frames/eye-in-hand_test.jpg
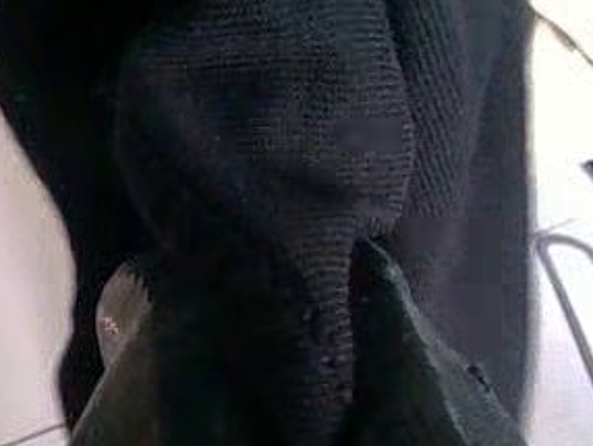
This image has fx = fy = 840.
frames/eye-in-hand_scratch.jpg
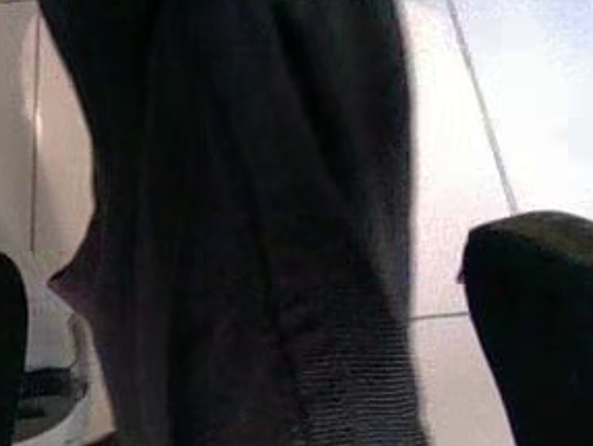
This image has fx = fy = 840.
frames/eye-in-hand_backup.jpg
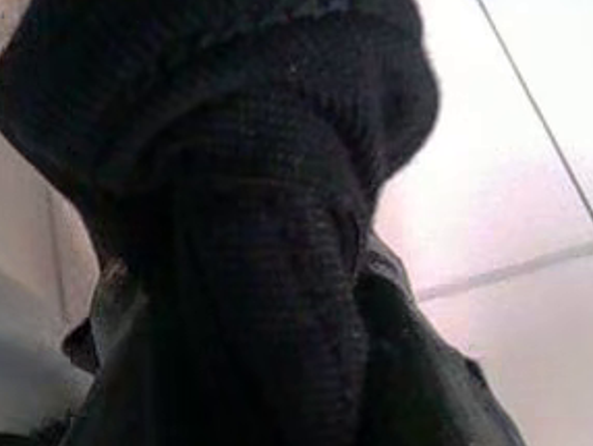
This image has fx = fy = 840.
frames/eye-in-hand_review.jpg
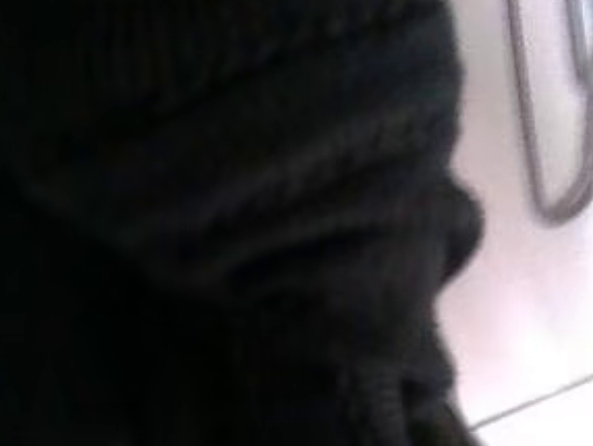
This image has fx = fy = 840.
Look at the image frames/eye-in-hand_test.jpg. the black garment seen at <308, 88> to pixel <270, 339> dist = 1 inch.
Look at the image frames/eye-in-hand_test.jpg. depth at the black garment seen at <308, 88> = 3 inches.
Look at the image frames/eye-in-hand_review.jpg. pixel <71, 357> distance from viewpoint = 3 inches.
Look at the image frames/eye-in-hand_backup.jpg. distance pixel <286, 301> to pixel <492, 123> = 36 inches.
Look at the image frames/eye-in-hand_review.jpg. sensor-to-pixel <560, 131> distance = 35 inches.
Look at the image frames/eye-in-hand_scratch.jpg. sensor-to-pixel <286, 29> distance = 5 inches.
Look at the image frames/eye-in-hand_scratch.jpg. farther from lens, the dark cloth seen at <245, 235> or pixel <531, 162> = Pixel <531, 162>.
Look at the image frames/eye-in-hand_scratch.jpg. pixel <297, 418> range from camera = 4 inches.
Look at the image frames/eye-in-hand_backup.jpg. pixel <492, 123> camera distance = 38 inches.
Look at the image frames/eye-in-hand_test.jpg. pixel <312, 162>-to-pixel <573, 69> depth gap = 29 inches.
